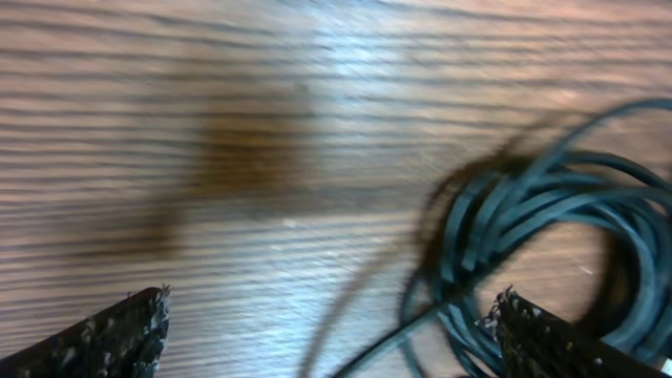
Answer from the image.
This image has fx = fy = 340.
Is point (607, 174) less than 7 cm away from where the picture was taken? no
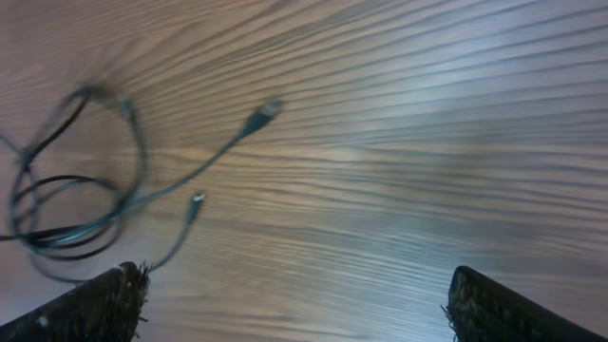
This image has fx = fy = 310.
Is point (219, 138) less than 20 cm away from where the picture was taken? no
